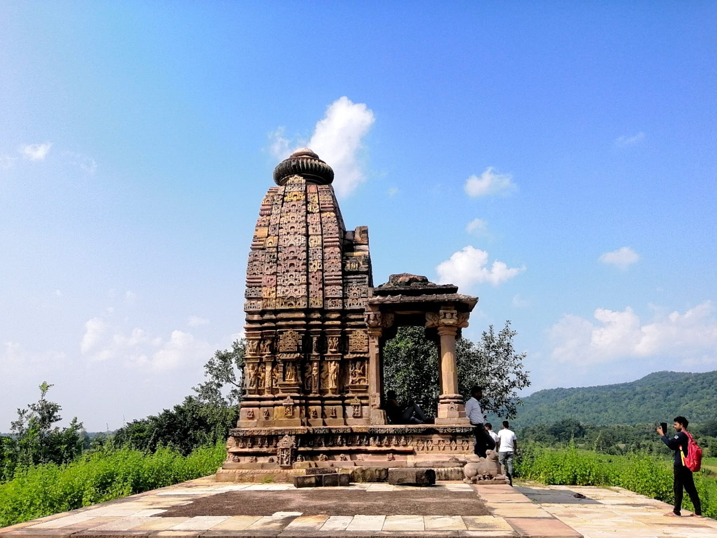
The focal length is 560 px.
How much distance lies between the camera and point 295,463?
1018cm

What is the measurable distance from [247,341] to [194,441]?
19.5m

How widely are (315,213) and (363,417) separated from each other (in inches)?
187

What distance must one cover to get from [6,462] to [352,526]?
10505mm

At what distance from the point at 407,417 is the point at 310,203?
5.41 metres

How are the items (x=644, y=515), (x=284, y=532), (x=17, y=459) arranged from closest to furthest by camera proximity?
(x=284, y=532)
(x=644, y=515)
(x=17, y=459)

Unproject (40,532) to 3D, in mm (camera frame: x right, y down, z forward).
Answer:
(-2648, 2194, 4686)

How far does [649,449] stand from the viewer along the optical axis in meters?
13.7

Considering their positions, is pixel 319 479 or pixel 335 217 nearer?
pixel 319 479

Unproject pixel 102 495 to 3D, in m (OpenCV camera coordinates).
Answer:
(-4.21, 3.73, 9.26)

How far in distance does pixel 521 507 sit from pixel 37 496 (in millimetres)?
6744

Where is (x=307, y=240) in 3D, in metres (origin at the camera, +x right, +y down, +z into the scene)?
(-1.14, -0.63, 12.55)

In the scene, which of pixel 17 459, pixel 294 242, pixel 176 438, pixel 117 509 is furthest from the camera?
pixel 176 438

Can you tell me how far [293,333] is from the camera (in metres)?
11.6

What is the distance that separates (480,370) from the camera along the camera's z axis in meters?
19.8

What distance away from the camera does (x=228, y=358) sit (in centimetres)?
3103

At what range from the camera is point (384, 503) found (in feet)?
19.5

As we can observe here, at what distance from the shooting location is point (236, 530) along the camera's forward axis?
465cm

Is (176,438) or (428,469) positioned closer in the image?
(428,469)

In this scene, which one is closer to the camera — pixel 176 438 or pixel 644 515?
pixel 644 515

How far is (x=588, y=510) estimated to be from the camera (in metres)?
7.87

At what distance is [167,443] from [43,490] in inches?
853

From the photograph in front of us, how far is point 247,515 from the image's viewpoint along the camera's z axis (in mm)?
5506
